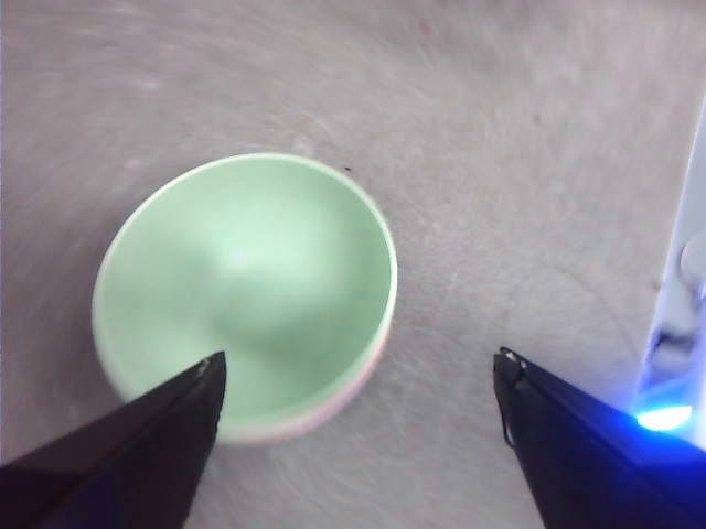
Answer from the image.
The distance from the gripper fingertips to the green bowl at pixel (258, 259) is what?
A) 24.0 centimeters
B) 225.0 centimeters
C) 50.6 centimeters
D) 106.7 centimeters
A
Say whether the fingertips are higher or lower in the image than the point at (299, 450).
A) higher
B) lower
A
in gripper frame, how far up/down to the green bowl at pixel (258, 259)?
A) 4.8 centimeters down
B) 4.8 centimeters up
A
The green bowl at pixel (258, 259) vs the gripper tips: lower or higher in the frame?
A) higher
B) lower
A
